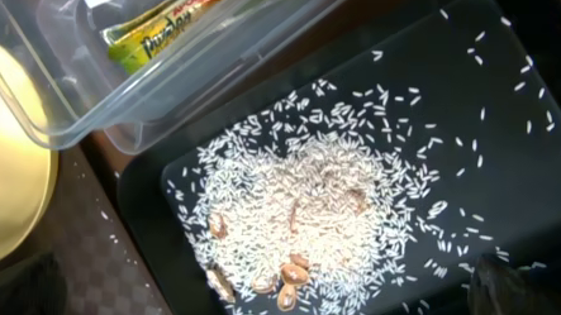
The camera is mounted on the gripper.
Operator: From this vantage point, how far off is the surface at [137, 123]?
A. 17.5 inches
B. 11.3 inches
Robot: B. 11.3 inches
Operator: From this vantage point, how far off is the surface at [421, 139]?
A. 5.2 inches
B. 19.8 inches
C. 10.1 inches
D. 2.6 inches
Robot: C. 10.1 inches
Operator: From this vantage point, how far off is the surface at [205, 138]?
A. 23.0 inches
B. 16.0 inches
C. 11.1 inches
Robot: C. 11.1 inches
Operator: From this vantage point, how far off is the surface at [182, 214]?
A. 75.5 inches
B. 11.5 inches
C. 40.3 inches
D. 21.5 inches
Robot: B. 11.5 inches
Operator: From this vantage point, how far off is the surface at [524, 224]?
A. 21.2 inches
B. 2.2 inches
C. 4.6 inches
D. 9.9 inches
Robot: D. 9.9 inches
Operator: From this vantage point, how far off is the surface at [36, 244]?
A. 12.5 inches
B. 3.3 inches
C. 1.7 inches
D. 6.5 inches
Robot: A. 12.5 inches
